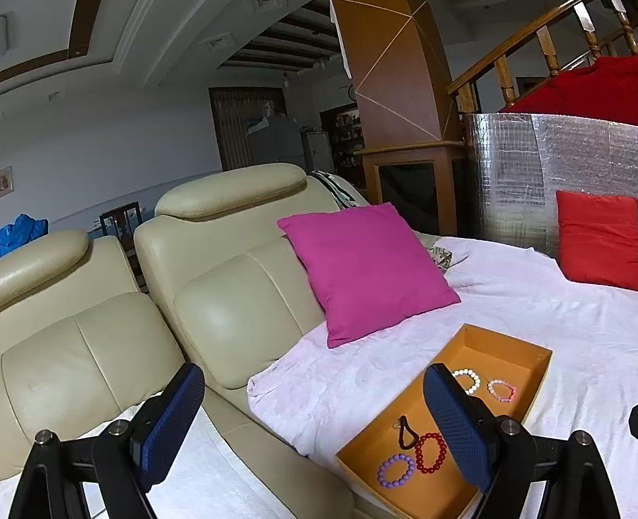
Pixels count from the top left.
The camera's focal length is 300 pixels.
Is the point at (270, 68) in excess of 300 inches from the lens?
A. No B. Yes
A. No
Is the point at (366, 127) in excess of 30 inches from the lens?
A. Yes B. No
A. Yes
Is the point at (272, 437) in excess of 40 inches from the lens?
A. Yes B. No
B. No
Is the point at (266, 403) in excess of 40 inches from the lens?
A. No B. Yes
A. No
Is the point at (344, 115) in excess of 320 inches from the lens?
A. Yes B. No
B. No
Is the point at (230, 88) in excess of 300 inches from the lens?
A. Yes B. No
B. No
